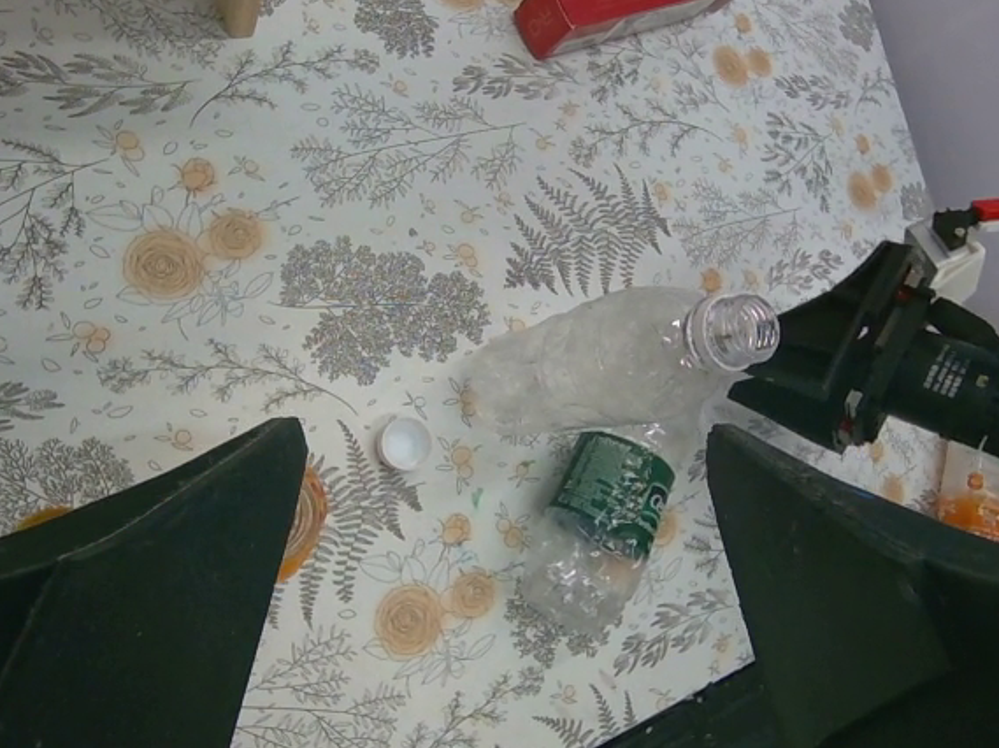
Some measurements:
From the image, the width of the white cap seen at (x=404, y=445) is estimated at 1.2 inches.
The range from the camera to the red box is 18.6 inches.
